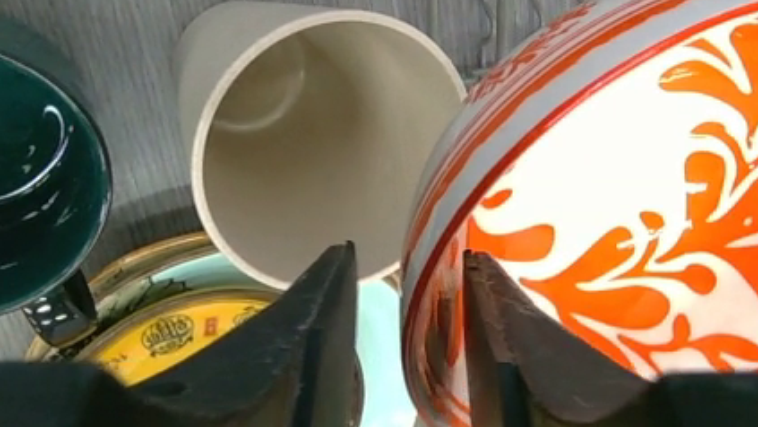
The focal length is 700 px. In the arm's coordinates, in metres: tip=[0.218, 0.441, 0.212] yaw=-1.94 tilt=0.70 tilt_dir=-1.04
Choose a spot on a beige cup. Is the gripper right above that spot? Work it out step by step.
Beige cup: pixel (318, 112)
Spot straight below the gripper: (408, 259)
Gap right in the picture ≈ 0.040 m (as if seen from straight overhead; perspective puts the point's pixel left of the landing spot)
Gap up in the picture ≈ -0.012 m (as if seen from straight overhead; perspective puts the point's pixel above the landing spot)
Picture right, in the arm's axes = (cos(yaw), sin(yaw)) = (cos(-1.94), sin(-1.94)) = (-0.361, -0.933)
Picture up, in the arm's axes = (-sin(yaw), cos(yaw)) = (0.933, -0.361)
Move = gap right · picture right + gap up · picture up = 0.040 · (-0.361, -0.933) + (-0.012) · (0.933, -0.361) = (-0.026, -0.033) m
Goal = tip + move = (0.218, 0.441) + (-0.026, -0.033) = (0.192, 0.408) m
Length of the move = √((-0.026)² + (-0.033)²) = 0.042 m
Lined up (within 0.02 m)? 0.042 ≥ 0.02, so no
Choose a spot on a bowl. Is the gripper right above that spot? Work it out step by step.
Bowl: pixel (660, 165)
Spot straight below the gripper: (408, 259)
Gap right in the picture ≈ 0.062 m
Gap up in the picture ≈ 0.014 m
Picture right, in the arm's axes = (cos(yaw), sin(yaw)) = (cos(-1.94), sin(-1.94)) = (-0.361, -0.933)
Picture up, in the arm's axes = (-sin(yaw), cos(yaw)) = (0.933, -0.361)
Move = gap right · picture right + gap up · picture up = 0.062 · (-0.361, -0.933) + 0.014 · (0.933, -0.361) = (-0.009, -0.063) m
Goal = tip + move = (0.218, 0.441) + (-0.009, -0.063) = (0.209, 0.378) m
Length of the move = √((-0.009)² + (-0.063)²) = 0.064 m
Lined up (within 0.02 m)? 0.064 ≥ 0.02, so no
